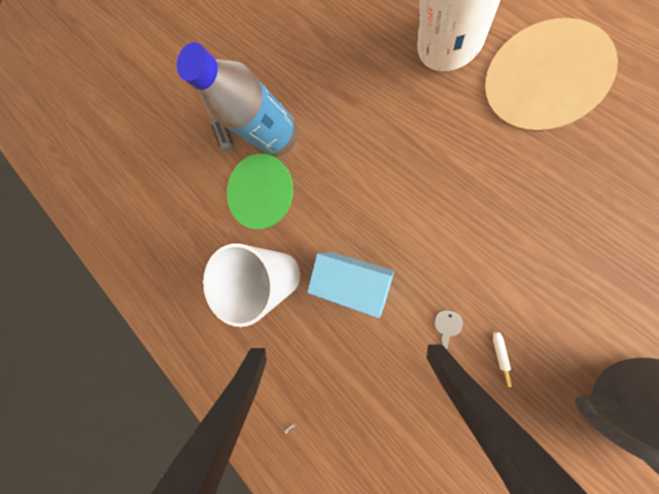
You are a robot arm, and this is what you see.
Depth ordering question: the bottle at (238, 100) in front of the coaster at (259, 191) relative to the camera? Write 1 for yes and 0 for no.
1

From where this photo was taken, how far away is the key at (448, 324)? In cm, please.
Approximately 27 centimeters

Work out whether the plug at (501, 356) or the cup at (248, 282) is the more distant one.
The cup

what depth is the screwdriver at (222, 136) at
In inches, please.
Approximately 13 inches

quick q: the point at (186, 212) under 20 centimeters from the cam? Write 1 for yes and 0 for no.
0

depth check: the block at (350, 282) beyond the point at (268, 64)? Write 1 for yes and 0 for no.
0

